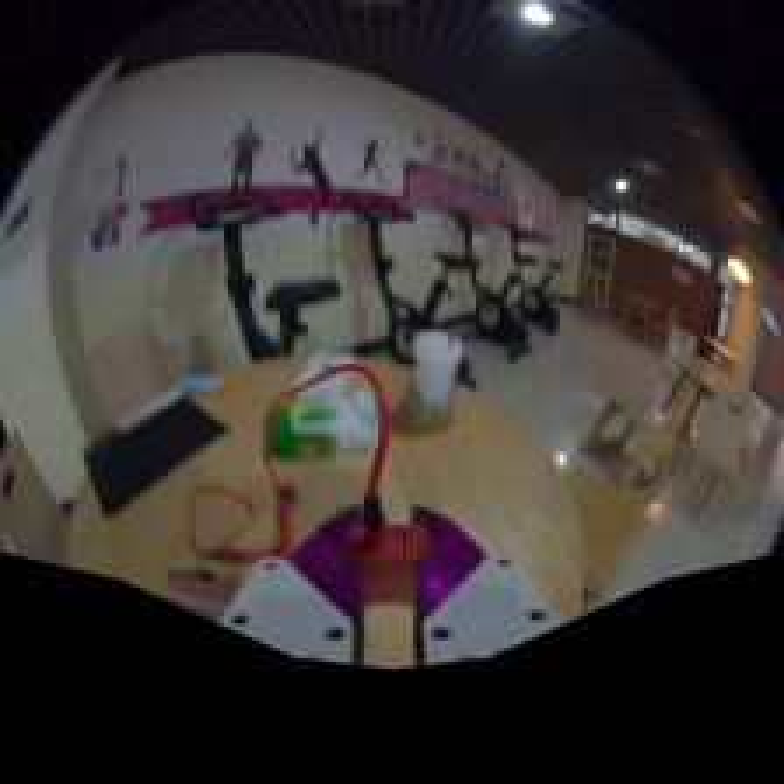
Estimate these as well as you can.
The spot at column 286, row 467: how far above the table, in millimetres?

around 0 millimetres

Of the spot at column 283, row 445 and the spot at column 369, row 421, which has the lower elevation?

the spot at column 283, row 445

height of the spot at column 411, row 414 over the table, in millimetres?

around 18 millimetres

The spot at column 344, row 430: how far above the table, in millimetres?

around 36 millimetres

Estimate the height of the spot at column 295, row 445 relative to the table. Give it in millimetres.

around 20 millimetres

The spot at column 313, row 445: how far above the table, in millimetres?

around 20 millimetres

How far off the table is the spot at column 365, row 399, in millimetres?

around 45 millimetres

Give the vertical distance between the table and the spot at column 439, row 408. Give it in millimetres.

around 28 millimetres

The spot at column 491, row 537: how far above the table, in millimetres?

around 0 millimetres

